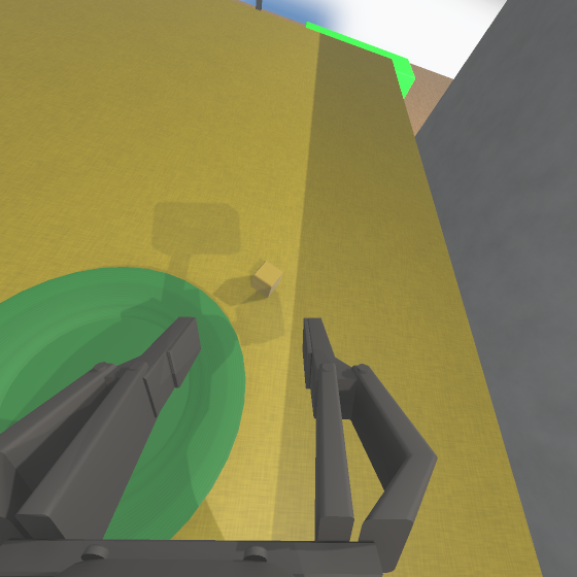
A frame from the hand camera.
How far away from the viewer does the plate located at column 117, row 332 sit?
Options: 10.6 cm | 21.3 cm | 5.3 cm | 42.8 cm
-> 21.3 cm
I'm trying to tell which is farther from the camera, the block located at column 266, row 278 or the spot at column 517, row 110.
Options: the spot at column 517, row 110 | the block located at column 266, row 278
-> the spot at column 517, row 110
Checking: how far is the spot at column 135, row 107 from my camera right now?
Options: 36.6 cm | 73.8 cm | 148.9 cm
-> 36.6 cm
